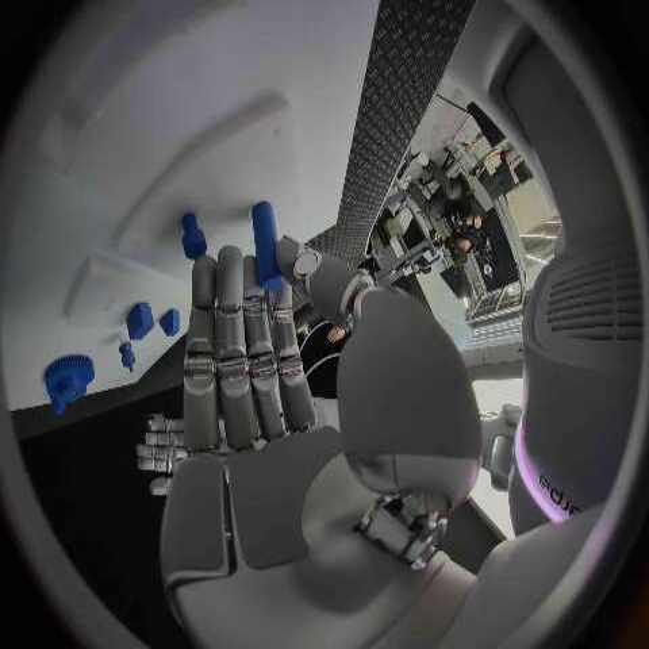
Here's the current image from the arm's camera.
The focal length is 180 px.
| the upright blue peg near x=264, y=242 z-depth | 4 inches. |
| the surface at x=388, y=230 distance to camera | 46 inches. |
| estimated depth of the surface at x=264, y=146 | 3 inches. |
